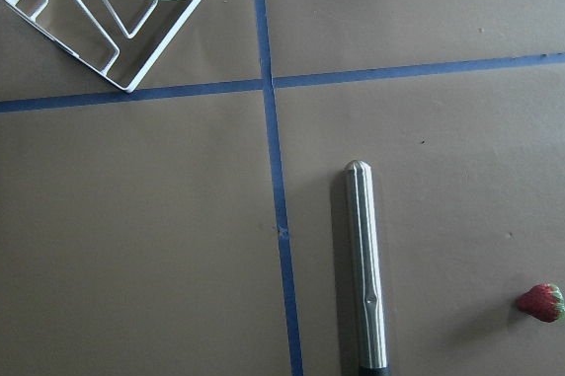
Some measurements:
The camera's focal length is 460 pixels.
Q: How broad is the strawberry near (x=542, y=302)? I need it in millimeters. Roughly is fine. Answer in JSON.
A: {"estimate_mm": 36}
